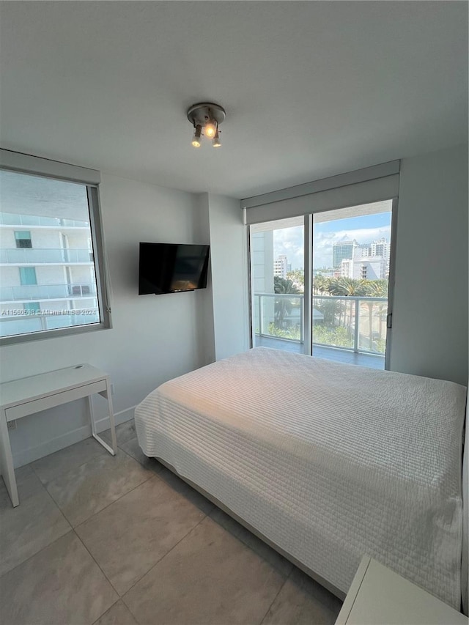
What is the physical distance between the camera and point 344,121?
5.74ft

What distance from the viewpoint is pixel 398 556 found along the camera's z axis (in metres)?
1.02

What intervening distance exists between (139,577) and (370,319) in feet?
11.7

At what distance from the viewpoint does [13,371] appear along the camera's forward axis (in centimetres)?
215

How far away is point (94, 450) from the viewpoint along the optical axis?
2389 mm

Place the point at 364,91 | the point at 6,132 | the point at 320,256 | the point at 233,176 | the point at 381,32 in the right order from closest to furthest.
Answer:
the point at 381,32
the point at 364,91
the point at 6,132
the point at 233,176
the point at 320,256

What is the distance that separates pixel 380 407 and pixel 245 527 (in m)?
1.07

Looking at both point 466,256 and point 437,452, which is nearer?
point 437,452

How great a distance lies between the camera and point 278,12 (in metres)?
0.98

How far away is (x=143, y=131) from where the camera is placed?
1789 mm

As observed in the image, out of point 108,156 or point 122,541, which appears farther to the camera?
point 108,156

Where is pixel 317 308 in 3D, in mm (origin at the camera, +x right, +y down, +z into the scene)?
(1154, -61, 3734)

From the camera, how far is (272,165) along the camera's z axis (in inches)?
96.8

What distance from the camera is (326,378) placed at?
2160 mm

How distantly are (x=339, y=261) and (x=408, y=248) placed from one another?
0.92m

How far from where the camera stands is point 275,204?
3.34m

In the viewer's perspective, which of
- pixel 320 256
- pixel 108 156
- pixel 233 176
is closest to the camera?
pixel 108 156

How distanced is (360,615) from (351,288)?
3150 mm

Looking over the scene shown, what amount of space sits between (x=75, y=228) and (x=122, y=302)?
793mm

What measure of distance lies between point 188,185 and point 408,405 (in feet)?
9.43

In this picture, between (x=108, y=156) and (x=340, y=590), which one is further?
(x=108, y=156)

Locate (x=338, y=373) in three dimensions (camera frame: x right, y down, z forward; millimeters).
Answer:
(868, 509, 2254)

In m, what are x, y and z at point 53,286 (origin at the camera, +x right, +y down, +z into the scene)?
(-1.61, -0.23, 2.39)
